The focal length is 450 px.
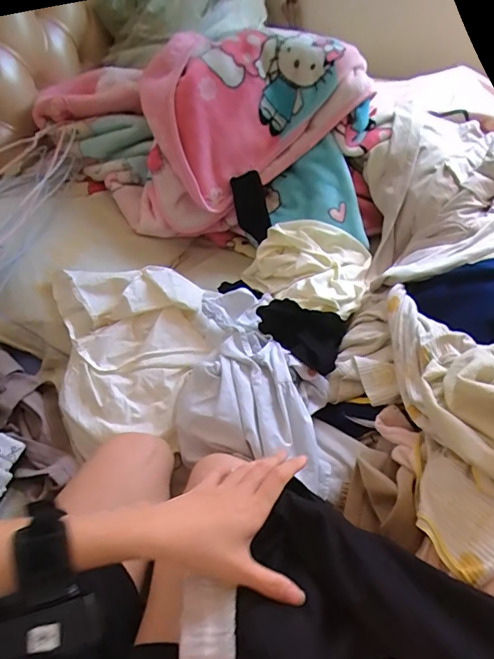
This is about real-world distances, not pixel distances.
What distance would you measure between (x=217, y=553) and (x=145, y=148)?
0.725 meters

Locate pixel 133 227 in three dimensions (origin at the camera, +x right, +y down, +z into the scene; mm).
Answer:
(-209, -187, 835)

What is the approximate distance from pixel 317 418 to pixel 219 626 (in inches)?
11.81

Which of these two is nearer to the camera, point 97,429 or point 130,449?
point 130,449

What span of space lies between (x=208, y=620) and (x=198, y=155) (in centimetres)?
65.5

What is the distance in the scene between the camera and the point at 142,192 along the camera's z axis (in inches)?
31.98

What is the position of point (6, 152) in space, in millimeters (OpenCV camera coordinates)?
(-406, -298, 768)

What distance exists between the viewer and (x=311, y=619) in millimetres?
345

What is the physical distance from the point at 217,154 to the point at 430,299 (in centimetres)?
41.7

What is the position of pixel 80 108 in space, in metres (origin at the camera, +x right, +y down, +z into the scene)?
(-0.284, -0.377, 0.773)

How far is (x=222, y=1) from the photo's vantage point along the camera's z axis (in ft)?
3.861

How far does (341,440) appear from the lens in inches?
23.06

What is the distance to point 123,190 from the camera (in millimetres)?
816

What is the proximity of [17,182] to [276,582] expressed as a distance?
0.760m

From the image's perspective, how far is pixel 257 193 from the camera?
2.718 feet

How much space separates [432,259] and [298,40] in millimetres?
450

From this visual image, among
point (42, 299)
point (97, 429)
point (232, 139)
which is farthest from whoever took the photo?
point (232, 139)

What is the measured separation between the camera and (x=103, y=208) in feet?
2.718

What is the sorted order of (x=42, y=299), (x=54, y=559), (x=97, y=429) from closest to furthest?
(x=54, y=559) → (x=97, y=429) → (x=42, y=299)

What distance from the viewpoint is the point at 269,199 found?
848 mm

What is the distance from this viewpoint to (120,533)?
322 mm

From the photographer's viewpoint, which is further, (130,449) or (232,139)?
(232,139)

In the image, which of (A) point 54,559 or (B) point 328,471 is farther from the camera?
(B) point 328,471
